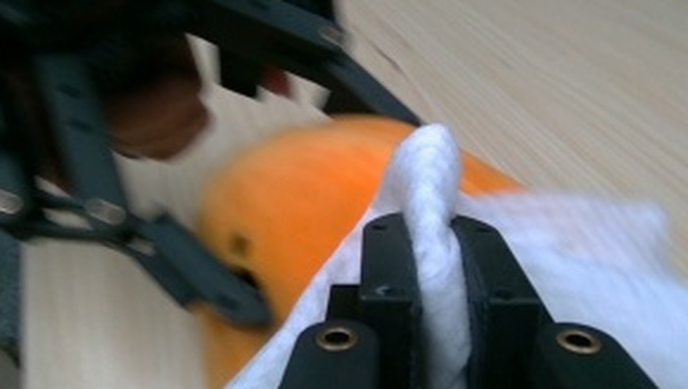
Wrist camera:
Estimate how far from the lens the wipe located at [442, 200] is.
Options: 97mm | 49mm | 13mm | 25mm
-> 97mm
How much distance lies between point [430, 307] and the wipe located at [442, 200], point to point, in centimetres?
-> 2.3cm
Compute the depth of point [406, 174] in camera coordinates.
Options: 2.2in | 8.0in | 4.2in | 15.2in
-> 4.2in
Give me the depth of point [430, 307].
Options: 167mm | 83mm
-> 83mm
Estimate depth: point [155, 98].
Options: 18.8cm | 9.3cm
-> 18.8cm
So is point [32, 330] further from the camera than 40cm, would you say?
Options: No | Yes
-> No
